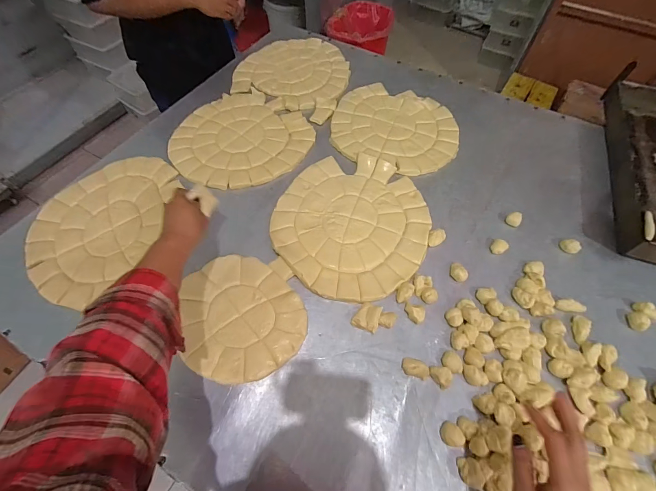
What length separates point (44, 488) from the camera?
7.40 inches

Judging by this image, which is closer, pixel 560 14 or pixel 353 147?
pixel 353 147

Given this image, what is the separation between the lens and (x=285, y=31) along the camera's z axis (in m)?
2.150

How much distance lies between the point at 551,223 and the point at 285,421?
0.634 metres

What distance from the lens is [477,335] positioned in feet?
1.754

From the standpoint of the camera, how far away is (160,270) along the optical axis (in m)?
0.428

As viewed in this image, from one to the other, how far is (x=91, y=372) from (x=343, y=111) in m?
0.753

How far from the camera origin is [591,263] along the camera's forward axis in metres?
0.623

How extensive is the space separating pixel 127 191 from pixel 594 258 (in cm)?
95.3

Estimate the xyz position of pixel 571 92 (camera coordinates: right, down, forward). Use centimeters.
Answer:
(131.4, -82.3, 174.8)

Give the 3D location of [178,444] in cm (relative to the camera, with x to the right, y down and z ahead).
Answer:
(-21.4, 28.6, 46.6)

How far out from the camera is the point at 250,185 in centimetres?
71.2

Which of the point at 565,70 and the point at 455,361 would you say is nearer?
the point at 455,361

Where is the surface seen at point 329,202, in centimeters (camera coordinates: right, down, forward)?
(0.3, -9.0, 67.5)

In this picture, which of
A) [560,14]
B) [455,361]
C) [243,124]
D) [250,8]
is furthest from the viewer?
[250,8]

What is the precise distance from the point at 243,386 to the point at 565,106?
2015 millimetres

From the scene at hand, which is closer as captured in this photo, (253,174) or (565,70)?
(253,174)

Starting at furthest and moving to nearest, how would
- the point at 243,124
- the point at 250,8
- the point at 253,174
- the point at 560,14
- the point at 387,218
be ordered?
the point at 250,8, the point at 560,14, the point at 243,124, the point at 253,174, the point at 387,218

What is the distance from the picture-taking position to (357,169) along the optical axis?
2.381 ft

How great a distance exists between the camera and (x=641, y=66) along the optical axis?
1695 millimetres

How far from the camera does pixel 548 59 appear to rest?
1.877 m

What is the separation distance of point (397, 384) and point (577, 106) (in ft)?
6.092

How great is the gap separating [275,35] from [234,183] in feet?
6.434
